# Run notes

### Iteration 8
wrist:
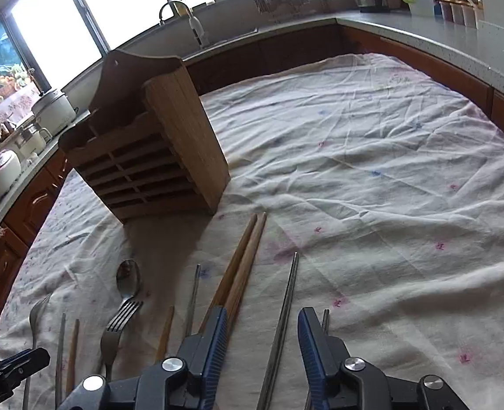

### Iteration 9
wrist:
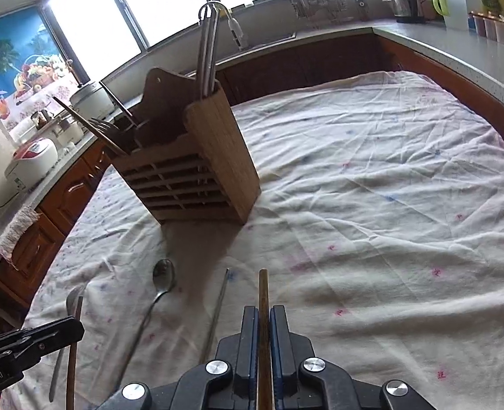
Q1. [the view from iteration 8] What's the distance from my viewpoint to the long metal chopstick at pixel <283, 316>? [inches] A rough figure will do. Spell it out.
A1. six inches

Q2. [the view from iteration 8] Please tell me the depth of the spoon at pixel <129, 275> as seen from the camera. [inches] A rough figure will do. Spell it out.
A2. nine inches

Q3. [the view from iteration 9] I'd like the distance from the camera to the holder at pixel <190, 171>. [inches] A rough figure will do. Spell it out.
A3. eleven inches

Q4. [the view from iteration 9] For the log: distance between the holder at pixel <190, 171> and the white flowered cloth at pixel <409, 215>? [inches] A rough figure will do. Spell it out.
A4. nine inches

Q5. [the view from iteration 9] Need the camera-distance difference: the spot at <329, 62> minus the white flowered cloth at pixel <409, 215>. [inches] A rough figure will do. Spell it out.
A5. thirty-four inches

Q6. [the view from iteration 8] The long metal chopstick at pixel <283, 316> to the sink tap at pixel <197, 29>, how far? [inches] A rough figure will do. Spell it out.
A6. sixty-five inches

